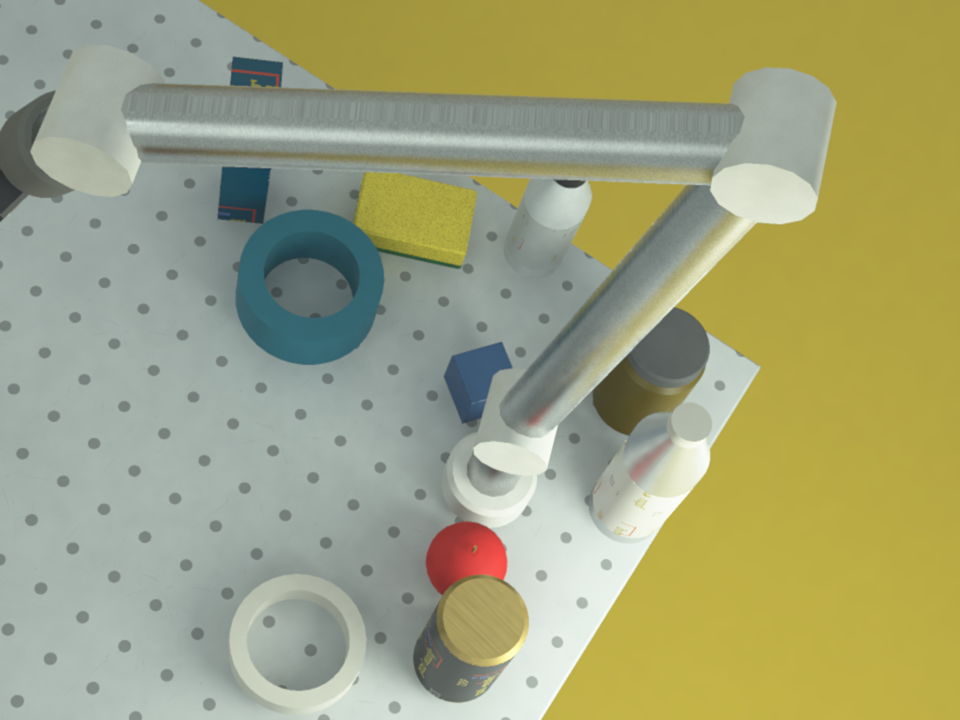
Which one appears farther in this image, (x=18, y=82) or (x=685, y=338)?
(x=18, y=82)

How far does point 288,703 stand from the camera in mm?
1313

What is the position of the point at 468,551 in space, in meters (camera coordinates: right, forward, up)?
(-0.009, 1.348, -0.143)

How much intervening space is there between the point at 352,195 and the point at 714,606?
847 millimetres

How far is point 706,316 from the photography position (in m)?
2.290

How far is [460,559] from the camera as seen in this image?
1.346 metres

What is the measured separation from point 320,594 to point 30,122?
0.480 meters

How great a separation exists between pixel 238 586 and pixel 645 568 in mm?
865

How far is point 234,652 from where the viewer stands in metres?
1.321

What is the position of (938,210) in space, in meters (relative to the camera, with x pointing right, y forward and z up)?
(0.613, 2.417, 0.200)

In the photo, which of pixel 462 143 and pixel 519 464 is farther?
pixel 519 464

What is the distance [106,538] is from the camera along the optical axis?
4.470 feet

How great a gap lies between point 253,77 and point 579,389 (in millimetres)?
360

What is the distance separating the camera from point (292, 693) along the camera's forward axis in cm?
131.7

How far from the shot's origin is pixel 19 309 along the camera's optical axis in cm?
142.3

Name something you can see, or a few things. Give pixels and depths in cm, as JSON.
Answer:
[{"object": "jar", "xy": [654, 373], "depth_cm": 136.9}, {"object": "can", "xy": [470, 638], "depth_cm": 125.5}]

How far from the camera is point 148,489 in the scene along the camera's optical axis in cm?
138.3

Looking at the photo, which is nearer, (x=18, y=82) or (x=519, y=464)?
(x=519, y=464)
